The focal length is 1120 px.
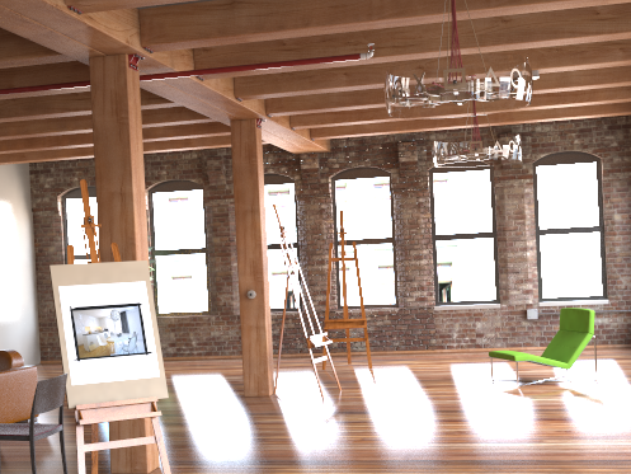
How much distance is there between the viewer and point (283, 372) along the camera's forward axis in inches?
587

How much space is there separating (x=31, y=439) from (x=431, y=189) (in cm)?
1219

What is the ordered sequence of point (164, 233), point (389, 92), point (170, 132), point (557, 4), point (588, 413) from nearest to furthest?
point (389, 92) → point (557, 4) → point (588, 413) → point (170, 132) → point (164, 233)

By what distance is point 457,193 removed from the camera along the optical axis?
17.1 metres

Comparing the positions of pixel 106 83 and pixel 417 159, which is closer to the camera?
pixel 106 83

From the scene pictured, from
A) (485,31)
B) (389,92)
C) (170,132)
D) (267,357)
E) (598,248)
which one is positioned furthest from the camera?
(598,248)

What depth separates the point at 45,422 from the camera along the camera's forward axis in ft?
36.2

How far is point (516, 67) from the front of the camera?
6.16 metres

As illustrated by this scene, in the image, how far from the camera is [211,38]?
8.06 meters

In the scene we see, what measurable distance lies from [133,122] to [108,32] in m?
0.94

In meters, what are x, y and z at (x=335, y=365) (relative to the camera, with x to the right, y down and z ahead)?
(0.27, 1.78, 15.65)

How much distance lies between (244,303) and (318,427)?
9.02 ft

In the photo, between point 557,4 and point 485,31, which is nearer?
point 557,4

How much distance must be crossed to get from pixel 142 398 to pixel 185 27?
269cm

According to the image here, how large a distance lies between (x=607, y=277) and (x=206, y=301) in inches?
236

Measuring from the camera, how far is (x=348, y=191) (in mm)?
17401

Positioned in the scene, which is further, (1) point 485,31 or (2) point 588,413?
(2) point 588,413

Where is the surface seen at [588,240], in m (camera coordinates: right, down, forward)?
(3.91, 0.06, 16.80)

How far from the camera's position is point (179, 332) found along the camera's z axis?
17.6 m

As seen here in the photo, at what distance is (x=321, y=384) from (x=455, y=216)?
469 centimetres

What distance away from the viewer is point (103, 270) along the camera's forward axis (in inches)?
292

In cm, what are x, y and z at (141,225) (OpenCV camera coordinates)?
(-129, -9, 829)

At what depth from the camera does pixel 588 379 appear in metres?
12.9
